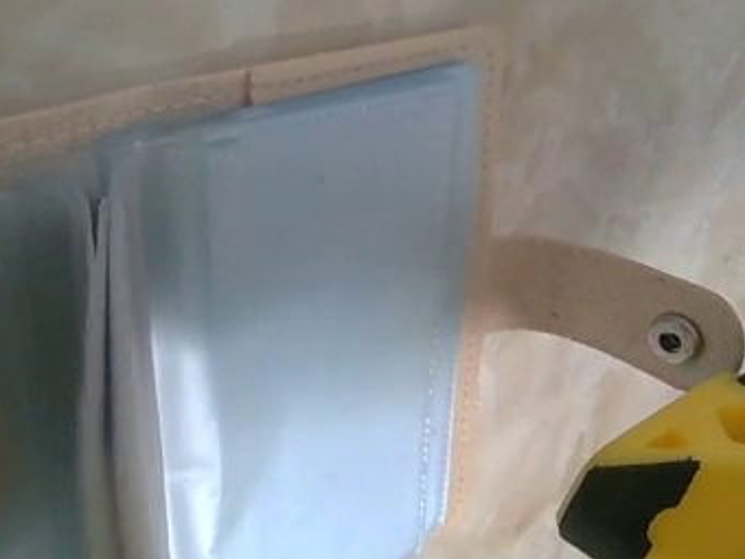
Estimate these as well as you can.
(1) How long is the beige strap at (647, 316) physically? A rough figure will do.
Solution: About 5 centimetres.
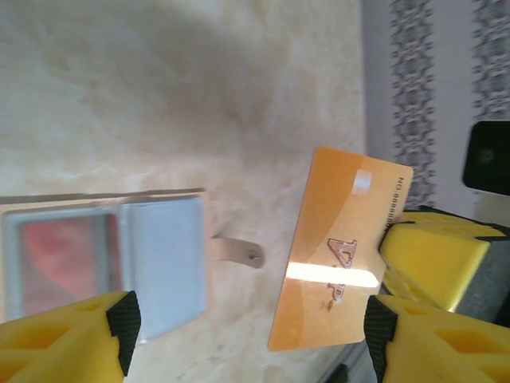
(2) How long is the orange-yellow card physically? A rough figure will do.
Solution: About 8 centimetres.
